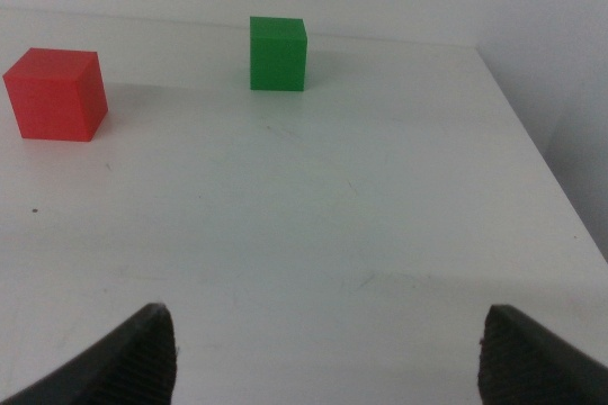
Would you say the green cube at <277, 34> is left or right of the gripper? left
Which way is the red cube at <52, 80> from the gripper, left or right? left
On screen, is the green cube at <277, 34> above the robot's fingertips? yes
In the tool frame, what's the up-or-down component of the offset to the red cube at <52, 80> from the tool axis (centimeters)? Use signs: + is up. 3.0
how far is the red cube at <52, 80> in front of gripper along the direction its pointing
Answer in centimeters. 26.5
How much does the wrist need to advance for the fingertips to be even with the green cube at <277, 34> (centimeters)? 37.2
